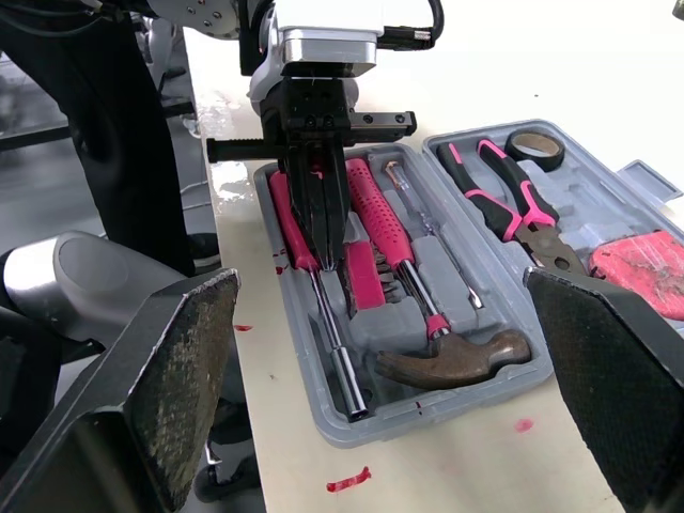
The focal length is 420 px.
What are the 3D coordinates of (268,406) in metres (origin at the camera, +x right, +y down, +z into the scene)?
(-0.035, 0.069, 0.196)

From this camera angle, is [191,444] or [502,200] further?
[502,200]

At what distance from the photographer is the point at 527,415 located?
7.65 inches

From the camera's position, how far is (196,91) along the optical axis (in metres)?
0.415

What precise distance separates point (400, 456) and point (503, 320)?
0.088 m

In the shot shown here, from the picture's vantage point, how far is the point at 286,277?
22.7 centimetres

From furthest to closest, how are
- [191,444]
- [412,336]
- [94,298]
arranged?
[94,298] → [412,336] → [191,444]

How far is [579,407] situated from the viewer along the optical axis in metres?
0.080

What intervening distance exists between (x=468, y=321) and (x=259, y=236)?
13.9cm

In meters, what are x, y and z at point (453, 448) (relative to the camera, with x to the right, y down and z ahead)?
(0.049, 0.084, 0.185)

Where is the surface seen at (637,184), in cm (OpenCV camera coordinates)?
(20.0, -5.1, 27.8)

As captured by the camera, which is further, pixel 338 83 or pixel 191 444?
pixel 338 83

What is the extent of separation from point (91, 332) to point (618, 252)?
0.387 metres

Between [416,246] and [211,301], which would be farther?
[416,246]

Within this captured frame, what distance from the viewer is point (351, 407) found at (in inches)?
7.20

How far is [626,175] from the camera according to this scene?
0.933 feet

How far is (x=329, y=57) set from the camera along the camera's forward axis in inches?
6.87

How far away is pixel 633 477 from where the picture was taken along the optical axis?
0.214ft

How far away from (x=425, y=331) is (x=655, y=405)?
0.496ft

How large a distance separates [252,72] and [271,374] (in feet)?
0.568

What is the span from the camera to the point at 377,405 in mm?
187

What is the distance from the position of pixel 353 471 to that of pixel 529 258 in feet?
0.496

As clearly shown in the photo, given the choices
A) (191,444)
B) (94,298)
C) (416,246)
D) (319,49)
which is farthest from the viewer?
(94,298)
